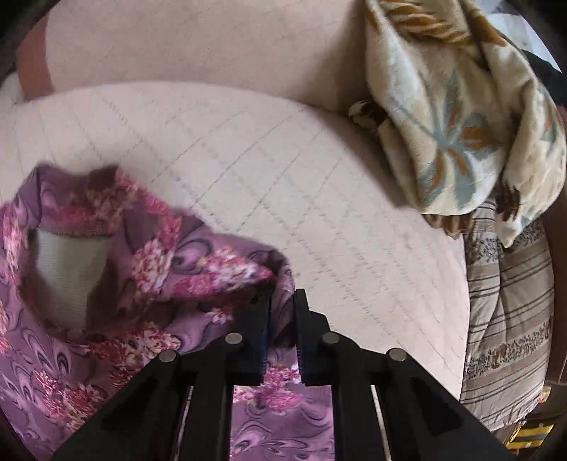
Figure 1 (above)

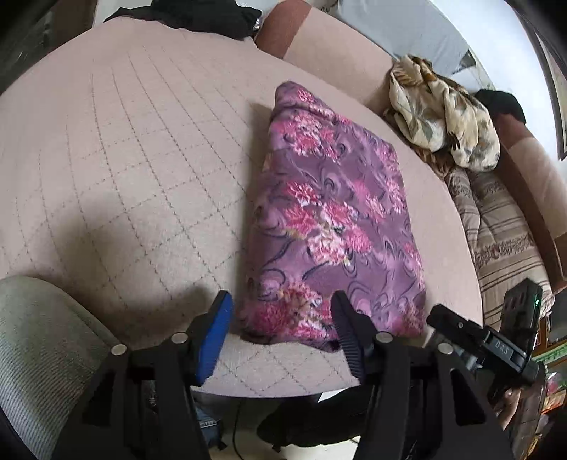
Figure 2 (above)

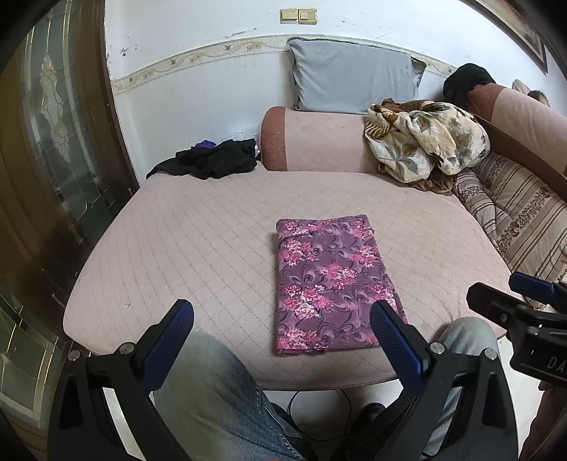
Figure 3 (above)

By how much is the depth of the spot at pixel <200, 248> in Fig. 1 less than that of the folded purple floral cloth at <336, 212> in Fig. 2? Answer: 62 mm
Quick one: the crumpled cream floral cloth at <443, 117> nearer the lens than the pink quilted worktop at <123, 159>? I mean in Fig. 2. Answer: Nope
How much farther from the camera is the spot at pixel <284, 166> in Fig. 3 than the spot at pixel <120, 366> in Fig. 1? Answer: 755 mm
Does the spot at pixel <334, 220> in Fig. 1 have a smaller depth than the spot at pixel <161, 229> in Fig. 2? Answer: Nope
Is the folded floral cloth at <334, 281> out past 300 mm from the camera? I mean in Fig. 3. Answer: Yep
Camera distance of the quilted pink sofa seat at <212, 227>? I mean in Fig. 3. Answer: ~558 mm
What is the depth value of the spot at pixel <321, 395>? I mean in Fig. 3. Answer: ~553 mm
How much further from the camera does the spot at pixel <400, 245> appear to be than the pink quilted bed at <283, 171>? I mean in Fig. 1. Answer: ~38 mm
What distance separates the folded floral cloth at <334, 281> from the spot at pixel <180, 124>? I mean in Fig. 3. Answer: ~1084 mm
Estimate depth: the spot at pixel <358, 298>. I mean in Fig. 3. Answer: ~340 mm
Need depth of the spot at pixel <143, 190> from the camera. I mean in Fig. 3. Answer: ~748 mm
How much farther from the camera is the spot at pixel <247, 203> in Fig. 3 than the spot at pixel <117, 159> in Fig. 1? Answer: 531 mm
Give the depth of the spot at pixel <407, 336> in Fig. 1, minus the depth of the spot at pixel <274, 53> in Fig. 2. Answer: -284 mm
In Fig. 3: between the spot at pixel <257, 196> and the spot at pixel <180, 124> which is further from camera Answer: The spot at pixel <180, 124>
